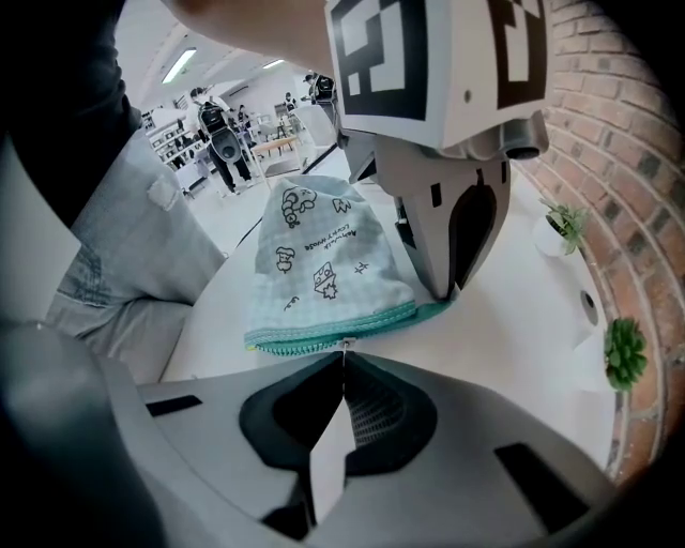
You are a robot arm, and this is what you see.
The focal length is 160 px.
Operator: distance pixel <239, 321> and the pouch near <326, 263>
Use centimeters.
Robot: 11.1
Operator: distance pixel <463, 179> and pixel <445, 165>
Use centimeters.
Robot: 1.7
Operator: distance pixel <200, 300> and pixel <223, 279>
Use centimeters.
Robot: 4.1
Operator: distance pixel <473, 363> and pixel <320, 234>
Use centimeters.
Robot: 17.7
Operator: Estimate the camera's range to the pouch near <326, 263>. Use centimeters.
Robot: 13.9
